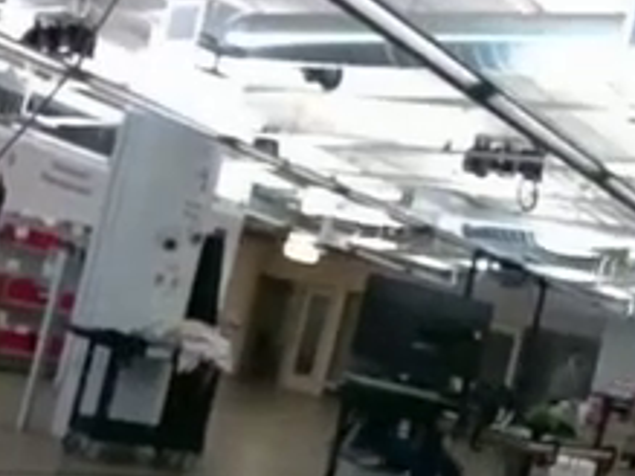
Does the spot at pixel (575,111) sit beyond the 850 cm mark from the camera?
no
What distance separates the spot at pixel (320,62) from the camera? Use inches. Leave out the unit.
192.8
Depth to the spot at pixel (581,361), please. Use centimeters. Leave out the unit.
462.7
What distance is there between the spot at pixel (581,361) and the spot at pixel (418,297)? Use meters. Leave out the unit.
1.011
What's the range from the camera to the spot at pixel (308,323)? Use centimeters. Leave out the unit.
500.9
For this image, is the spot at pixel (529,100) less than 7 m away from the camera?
yes
